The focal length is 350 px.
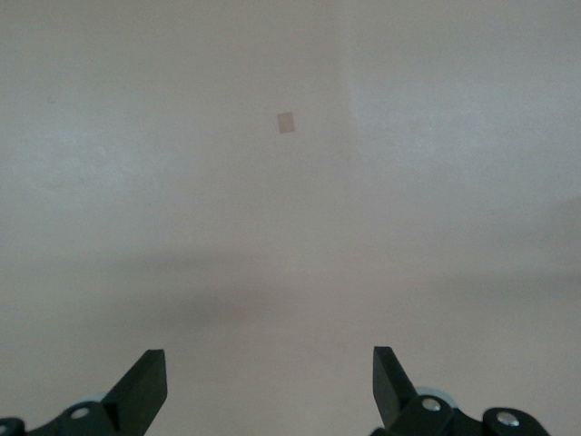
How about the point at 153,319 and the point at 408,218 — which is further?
the point at 153,319

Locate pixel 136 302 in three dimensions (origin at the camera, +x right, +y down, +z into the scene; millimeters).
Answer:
(-257, 133, 574)

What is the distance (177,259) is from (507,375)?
1.836 ft

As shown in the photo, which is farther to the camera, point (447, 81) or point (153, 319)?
point (153, 319)

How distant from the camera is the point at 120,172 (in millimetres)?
553

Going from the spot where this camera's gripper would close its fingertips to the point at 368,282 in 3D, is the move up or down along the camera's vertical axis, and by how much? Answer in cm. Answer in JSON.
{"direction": "down", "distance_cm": 3.2}

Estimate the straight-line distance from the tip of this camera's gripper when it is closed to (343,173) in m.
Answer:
0.407

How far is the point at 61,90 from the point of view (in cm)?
54.3

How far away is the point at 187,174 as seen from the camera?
0.549 meters

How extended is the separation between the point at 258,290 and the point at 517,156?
0.446 meters

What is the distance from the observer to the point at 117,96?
541 mm

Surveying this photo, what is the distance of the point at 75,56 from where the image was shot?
537 mm

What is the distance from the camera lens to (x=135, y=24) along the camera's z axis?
52.8 cm

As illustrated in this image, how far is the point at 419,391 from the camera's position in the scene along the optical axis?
0.565 meters

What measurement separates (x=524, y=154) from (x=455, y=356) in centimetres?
32.9

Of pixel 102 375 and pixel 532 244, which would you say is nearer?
pixel 532 244

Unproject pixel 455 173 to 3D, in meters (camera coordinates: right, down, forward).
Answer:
(0.245, -0.073, 0.530)

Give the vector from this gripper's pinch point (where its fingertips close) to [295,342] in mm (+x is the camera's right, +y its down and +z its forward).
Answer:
(14, 134, 404)

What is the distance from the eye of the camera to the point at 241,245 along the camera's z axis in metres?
0.556

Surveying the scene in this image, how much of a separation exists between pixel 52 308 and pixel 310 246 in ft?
1.456

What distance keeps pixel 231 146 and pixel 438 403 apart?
1.608 ft

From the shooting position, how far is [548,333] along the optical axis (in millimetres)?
548

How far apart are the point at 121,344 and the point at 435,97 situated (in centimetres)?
63.6

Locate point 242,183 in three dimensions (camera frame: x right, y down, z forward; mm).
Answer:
(-78, -59, 546)

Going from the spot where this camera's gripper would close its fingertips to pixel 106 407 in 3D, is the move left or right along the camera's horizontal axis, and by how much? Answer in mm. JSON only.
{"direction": "left", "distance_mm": 50}
